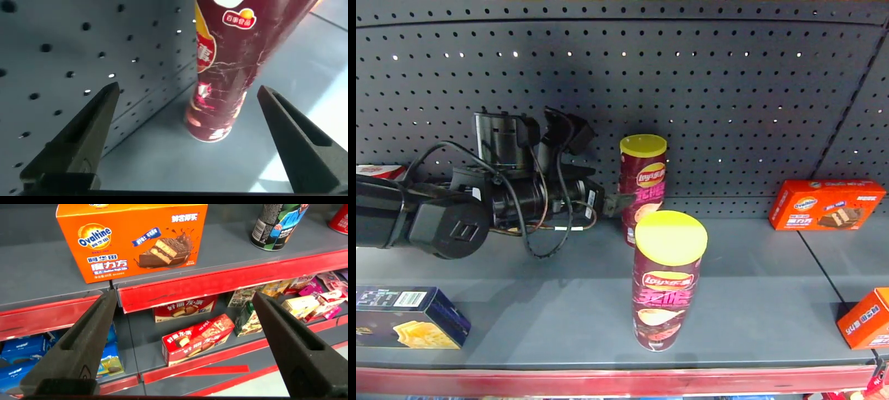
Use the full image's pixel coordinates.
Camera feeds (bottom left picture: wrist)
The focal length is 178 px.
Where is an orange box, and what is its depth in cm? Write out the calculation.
Location: (133, 239)
Edge pixels: (67, 243), (199, 243)
Apparent span = 199 - 67 = 132 px
Actual span ≈ 18.0 cm
Distance = focal length * actual span / apparent span = 178 * 18.0 / 132 = 24.3 cm
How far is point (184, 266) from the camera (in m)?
0.301
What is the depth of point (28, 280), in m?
0.268
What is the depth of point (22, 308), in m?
0.246
